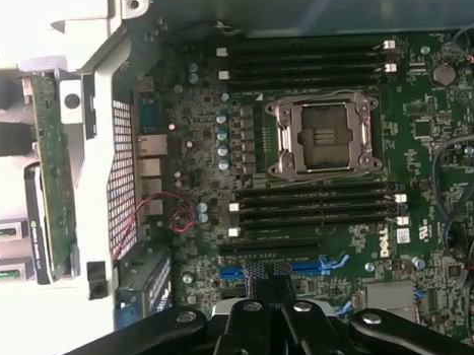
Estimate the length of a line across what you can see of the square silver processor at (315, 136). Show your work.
True size ≈ 8.3 cm
Opposite edges: (279, 139), (370, 132)
Size in the image = √((370 - 279)² + (139 - 132)²) = 91 px
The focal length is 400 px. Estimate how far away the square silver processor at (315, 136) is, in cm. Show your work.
Distance = focal length × true size / size in the image = 400 × 8.3 / 91 = 36.5 cm
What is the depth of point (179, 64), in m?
0.360
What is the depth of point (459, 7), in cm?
29.9
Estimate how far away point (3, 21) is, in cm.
37.8
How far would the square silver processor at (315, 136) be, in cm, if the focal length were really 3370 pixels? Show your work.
Distance = focal length × true size / size in the image = 3370 × 8.3 / 91 = 307.4 cm
